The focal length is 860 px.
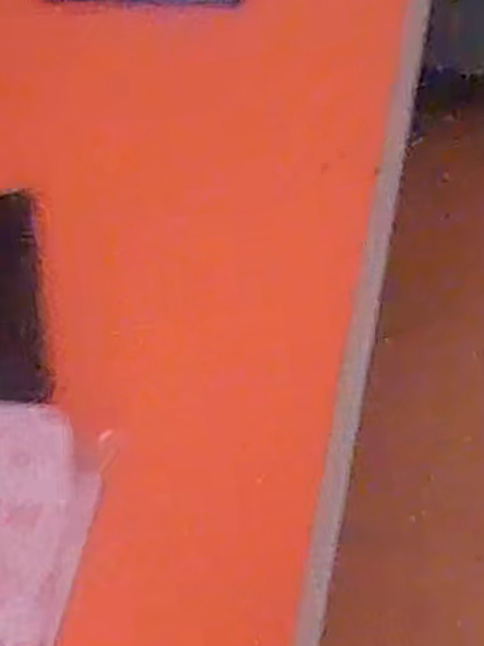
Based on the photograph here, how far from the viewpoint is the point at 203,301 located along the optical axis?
0.617 metres

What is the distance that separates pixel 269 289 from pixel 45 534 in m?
0.232

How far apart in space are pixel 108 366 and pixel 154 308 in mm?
56

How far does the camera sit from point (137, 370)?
58.8 cm

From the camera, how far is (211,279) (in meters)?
0.622

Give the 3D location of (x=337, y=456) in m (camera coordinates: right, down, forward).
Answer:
(0.062, 0.087, 0.553)

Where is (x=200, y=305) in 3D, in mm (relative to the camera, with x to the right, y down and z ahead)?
(-30, -12, 617)

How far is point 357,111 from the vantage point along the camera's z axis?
2.179 ft

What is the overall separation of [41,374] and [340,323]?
0.693 ft

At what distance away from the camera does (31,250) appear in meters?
0.607

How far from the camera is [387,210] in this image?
63.3 centimetres

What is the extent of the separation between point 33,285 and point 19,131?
13.2 centimetres

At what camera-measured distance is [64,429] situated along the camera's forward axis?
0.554m

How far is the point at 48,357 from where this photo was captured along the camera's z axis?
0.578m

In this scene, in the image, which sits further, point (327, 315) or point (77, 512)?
point (327, 315)

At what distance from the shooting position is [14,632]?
50.1 cm

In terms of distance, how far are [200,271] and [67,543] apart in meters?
0.215

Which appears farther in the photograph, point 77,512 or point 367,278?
point 367,278

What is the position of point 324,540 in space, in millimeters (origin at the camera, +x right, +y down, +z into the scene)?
(53, 138, 535)

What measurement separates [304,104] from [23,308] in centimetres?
26.4
